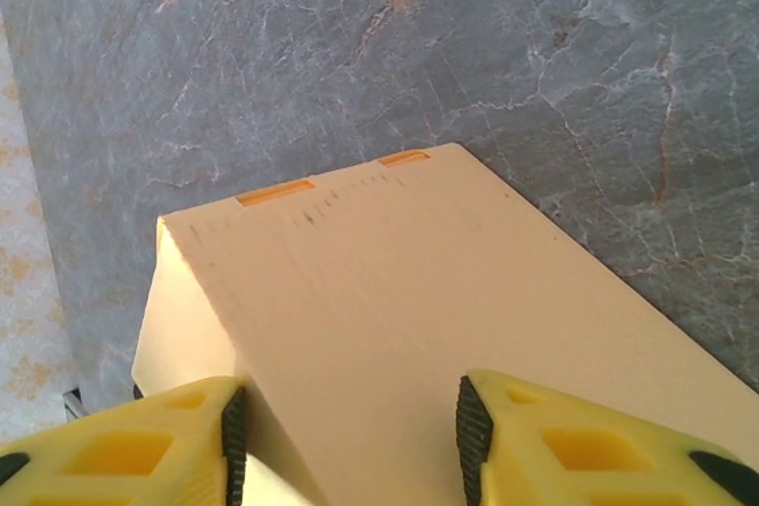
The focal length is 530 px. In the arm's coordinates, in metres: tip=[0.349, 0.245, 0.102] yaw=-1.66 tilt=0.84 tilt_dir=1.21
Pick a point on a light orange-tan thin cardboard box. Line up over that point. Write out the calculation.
Light orange-tan thin cardboard box: pixel (351, 288)
Going straight down, the gripper lands at: (446, 342)
Offset right in the picture ≈ -0.016 m
Offset up in the picture ≈ 0.012 m
Picture right, in the arm's axes = (cos(yaw), sin(yaw)) = (cos(-1.66), sin(-1.66)) = (-0.089, -0.996)
Picture up, in the arm's axes = (-sin(yaw), cos(yaw)) = (0.996, -0.089)
Move = offset right × picture right + offset up × picture up = -0.016 × (-0.089, -0.996) + 0.012 × (0.996, -0.089) = (0.013, 0.015) m
Target = tip + move = (0.349, 0.245) + (0.013, 0.015) = (0.362, 0.260) m
Distance to move = √(0.013² + 0.015²) = 0.01985 m
Already lined up (within 0.02 m)? 0.01985 < 0.02, so yes
